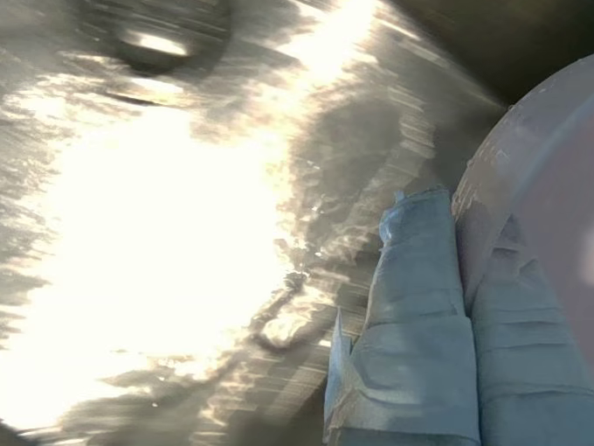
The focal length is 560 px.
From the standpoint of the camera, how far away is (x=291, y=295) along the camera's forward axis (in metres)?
0.405

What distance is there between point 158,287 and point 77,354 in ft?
0.216

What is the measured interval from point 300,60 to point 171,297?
186 millimetres

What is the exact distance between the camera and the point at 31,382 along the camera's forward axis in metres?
0.395

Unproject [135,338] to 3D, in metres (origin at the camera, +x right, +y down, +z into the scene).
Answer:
(-0.105, 0.077, 0.399)

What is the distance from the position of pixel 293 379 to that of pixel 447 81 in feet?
0.783

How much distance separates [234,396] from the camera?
0.398 m

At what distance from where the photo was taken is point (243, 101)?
0.409 m

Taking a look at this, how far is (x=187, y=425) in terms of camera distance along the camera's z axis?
0.395 metres

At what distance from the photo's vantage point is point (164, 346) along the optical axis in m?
0.399

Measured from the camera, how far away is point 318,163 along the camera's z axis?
0.408m

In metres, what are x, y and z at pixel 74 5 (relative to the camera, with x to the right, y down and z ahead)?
(-0.143, -0.143, 0.410)

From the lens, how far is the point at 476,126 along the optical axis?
1.301 ft

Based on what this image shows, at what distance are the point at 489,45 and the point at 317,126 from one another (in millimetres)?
131

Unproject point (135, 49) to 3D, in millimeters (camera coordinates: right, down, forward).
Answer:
(-106, -117, 410)

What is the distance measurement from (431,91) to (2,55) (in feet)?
0.937

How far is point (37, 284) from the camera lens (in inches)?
15.83

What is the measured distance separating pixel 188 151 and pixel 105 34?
0.306 feet
